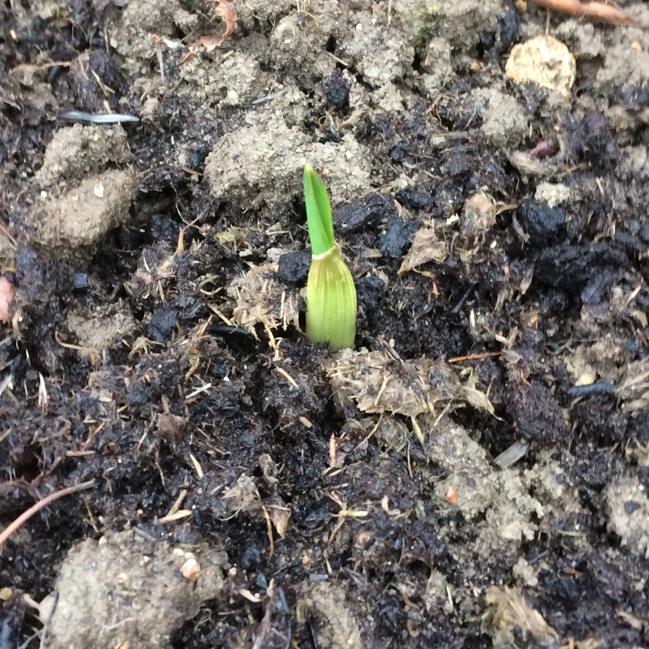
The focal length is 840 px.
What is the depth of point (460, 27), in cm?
22.7
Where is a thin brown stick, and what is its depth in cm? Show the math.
Position in the image: (475, 357)
Opposite edges: (448, 361), (502, 352)
Size in the image = √((502 − 448)² + (361 − 352)²) = 55 px
Real size ≈ 1.3 cm
Depth = focal length × real size / size in the image = 840 × 1.3 / 55 = 19.9 cm
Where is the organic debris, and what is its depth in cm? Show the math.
Position in the image: (402, 384)
Opposite edges: (327, 375), (486, 395)
Size in the image = √((486 − 327)² + (395 − 375)²) = 160 px
Real size ≈ 3.7 cm
Depth = focal length × real size / size in the image = 840 × 3.7 / 160 = 19.4 cm
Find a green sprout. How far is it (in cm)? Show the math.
Position in the image: (326, 273)
Opposite edges: (312, 167), (337, 348)
Size in the image = √((337 − 312)² + (348 − 167)²) = 183 px
Real size ≈ 4.3 cm
Depth = focal length × real size / size in the image = 840 × 4.3 / 183 = 19.7 cm
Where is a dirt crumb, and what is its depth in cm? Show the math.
Position in the image: (282, 163)
Opposite edges: (206, 162), (366, 166)
Size in the image = √((366 − 206)² + (166 − 162)²) = 160 px
Real size ≈ 4.0 cm
Depth = focal length × real size / size in the image = 840 × 4.0 / 160 = 21.0 cm
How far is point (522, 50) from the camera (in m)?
0.225
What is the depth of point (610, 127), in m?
0.219
